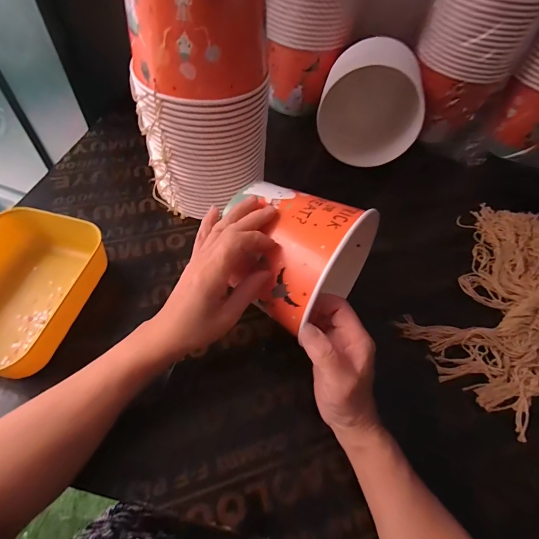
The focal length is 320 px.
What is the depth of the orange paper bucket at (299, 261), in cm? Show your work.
Edges: (223, 215), (379, 215)
True size ≈ 17.8 cm
Size in pixels = 379 - 223 = 156 px
Depth = focal length * true size / size in pixels = 320 * 17.8 / 156 = 36.5 cm
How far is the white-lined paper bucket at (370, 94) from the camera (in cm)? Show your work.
Edges: (371, 37), (371, 167)
True size ≈ 22.3 cm
Size in pixels = 167 - 37 = 130 px
Depth = focal length * true size / size in pixels = 320 * 22.3 / 130 = 54.9 cm
